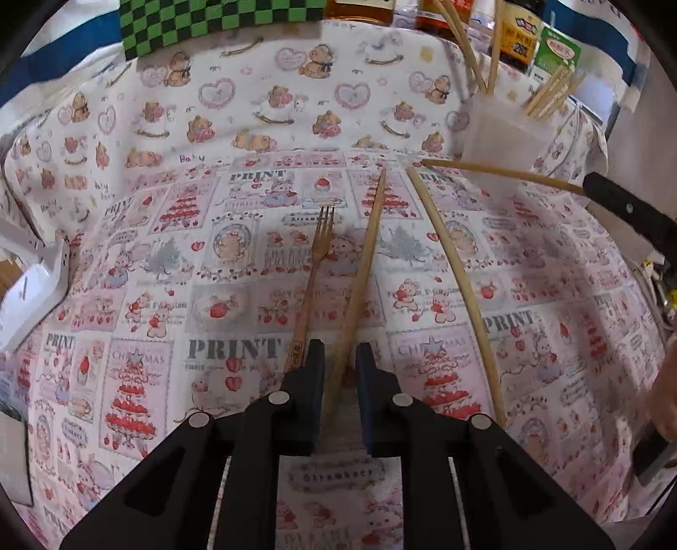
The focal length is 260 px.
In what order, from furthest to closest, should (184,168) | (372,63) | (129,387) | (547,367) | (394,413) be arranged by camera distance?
(184,168)
(372,63)
(547,367)
(129,387)
(394,413)

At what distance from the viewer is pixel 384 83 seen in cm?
20.0

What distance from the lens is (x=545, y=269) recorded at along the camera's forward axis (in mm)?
180

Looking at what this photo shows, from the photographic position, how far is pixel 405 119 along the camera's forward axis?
0.24 meters

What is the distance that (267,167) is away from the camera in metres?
0.23

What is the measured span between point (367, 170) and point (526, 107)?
0.22 m

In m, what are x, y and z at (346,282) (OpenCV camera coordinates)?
(0.006, 0.000, 0.157)

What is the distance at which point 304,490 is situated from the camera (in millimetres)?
89

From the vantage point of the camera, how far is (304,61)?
170 millimetres

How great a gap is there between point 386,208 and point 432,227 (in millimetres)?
40

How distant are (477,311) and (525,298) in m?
0.05

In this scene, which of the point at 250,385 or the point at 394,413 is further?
the point at 250,385

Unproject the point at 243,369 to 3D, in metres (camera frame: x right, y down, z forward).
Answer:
(-0.048, 0.044, 0.121)

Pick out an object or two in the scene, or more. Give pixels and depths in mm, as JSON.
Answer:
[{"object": "printed tablecloth", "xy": [550, 339], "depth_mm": 140}, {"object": "slim fork", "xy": [311, 288], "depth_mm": 153}, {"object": "wooden chopstick", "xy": [360, 288], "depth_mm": 155}]

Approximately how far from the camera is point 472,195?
0.23 meters

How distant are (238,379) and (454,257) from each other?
6.38 inches

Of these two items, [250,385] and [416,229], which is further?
[416,229]

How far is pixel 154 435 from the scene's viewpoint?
0.09 metres
